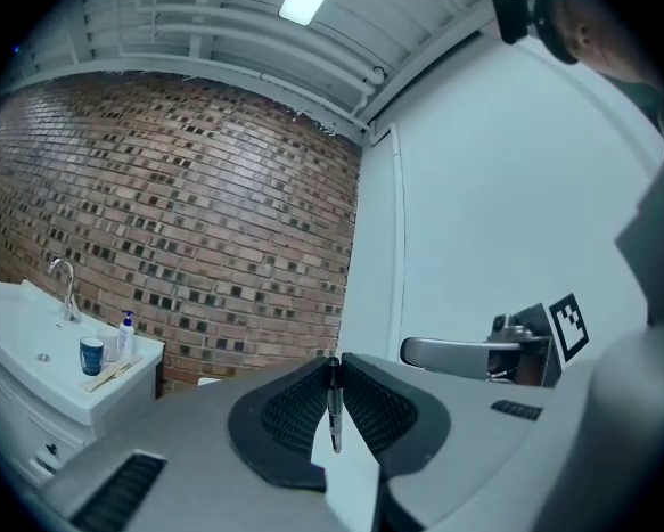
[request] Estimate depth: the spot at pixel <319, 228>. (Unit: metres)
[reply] 0.969 metres
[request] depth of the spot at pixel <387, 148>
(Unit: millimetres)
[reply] 997 millimetres
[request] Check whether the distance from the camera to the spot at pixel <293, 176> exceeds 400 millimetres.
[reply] Yes
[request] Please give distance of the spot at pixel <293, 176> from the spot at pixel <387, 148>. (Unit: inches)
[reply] 25.5 inches
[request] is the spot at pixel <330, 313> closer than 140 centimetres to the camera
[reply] Yes
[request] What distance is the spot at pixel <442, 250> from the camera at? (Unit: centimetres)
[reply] 54.7 centimetres
